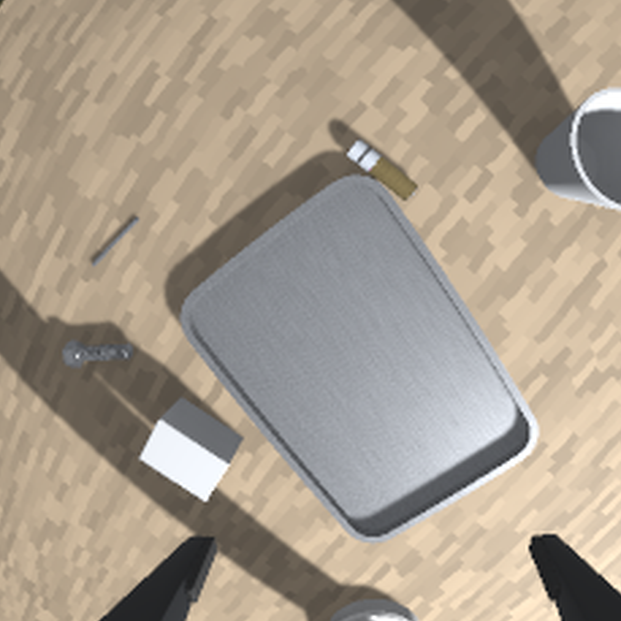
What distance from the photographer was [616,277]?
1.058 ft

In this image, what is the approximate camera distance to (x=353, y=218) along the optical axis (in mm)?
337

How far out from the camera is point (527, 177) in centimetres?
32.0

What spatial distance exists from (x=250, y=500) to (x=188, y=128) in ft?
0.957

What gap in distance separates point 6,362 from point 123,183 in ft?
0.626

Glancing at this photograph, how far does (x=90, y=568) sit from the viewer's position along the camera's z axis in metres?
0.421

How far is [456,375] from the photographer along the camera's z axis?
34.6 cm

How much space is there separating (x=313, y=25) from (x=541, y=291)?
0.250m

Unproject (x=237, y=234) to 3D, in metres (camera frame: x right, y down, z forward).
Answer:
(-0.052, -0.054, 0.351)

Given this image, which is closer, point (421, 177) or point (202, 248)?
point (421, 177)

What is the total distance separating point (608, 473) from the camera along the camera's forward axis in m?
0.347

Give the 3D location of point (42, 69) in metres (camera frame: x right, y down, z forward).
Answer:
(-0.222, -0.207, 0.344)

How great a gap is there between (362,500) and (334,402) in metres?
0.085

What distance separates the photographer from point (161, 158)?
347 millimetres

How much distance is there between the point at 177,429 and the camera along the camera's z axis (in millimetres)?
332

